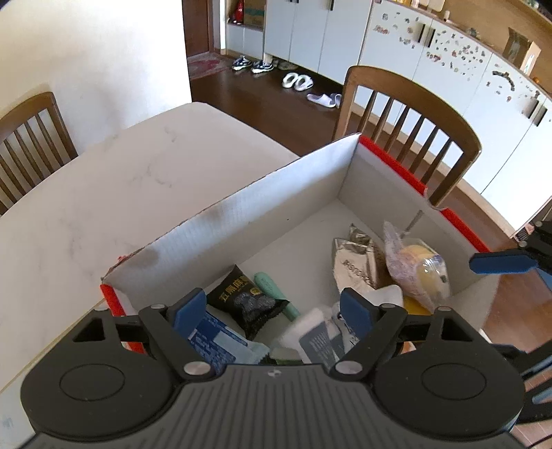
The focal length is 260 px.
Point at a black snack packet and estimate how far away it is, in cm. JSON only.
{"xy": [236, 295], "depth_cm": 22.9}
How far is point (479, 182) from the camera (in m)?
1.36
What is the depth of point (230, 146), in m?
0.39
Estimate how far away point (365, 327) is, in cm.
10.3
